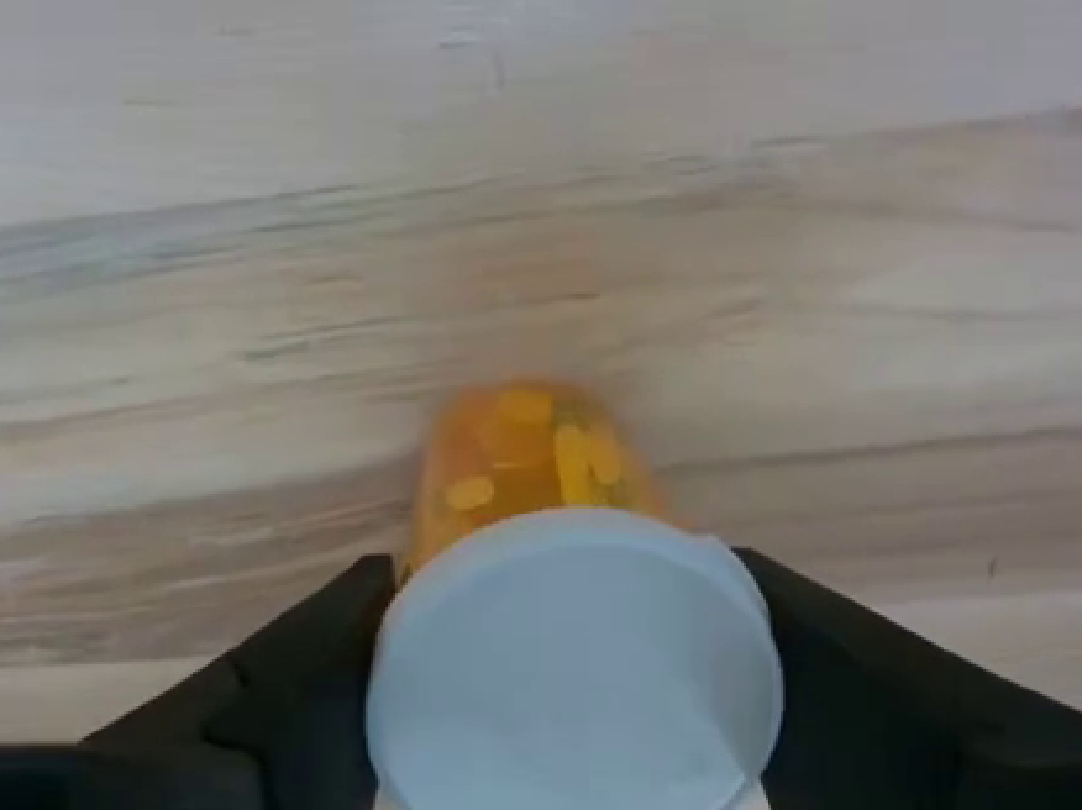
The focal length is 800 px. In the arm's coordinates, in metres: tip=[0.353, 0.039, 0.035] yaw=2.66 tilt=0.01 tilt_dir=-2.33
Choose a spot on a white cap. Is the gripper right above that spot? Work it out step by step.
White cap: pixel (574, 692)
Going straight down, the gripper lands at: (553, 591)
Error right in the image ≈ -0.001 m
Error up in the image ≈ 0.005 m (measured in the arm's xy plane; from this camera angle, the point appears below the landing spot)
Image right, in the arm's axes = (cos(yaw), sin(yaw)) = (cos(2.66), sin(2.66)) = (-0.886, 0.463)
Image up, in the arm's axes = (-sin(yaw), cos(yaw)) = (-0.463, -0.886)
Move = error right * image right + error up * image up = -0.001 * (-0.886, 0.463) + 0.005 * (-0.463, -0.886) = (-0.001, -0.005) m
Goal = tip + move = (0.353, 0.039) + (-0.001, -0.005) = (0.352, 0.034) m
Length of the move = sqrt((-0.001)^2 + (-0.005)^2) = 0.005 m
Lined up (within 0.02 m)? 0.005 < 0.02, so yes
